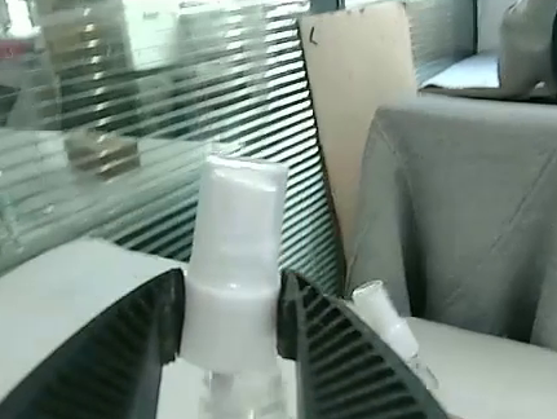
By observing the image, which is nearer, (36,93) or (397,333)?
(397,333)

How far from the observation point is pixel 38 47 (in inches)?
29.30

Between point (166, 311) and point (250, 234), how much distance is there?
0.98 inches

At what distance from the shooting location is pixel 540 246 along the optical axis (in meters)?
0.526

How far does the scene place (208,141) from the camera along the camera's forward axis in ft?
3.380

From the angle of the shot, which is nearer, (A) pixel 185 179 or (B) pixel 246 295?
(B) pixel 246 295

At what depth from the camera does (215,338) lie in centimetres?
13.2

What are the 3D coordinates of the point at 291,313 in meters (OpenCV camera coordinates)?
(0.003, 0.022, 0.124)

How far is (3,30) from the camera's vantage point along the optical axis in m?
0.710

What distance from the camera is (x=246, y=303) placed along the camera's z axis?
13.1cm

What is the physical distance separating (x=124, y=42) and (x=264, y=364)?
0.803 metres

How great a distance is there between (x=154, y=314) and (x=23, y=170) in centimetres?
72.1

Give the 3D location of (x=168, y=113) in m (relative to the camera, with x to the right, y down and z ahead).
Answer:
(-0.180, -0.158, 0.944)

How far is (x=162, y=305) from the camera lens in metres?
0.120

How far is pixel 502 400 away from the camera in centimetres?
47.4

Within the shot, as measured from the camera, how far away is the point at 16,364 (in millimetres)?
575

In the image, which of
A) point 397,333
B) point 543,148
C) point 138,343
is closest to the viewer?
point 138,343

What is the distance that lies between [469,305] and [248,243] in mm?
540

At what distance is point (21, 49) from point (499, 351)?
0.649 meters

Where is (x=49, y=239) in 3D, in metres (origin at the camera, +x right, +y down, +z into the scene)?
(-0.324, 0.043, 0.815)

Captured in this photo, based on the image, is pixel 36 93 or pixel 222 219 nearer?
pixel 222 219

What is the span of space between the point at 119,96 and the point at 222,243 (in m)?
0.787

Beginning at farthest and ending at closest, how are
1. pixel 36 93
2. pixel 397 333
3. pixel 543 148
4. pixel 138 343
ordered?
1. pixel 36 93
2. pixel 543 148
3. pixel 397 333
4. pixel 138 343
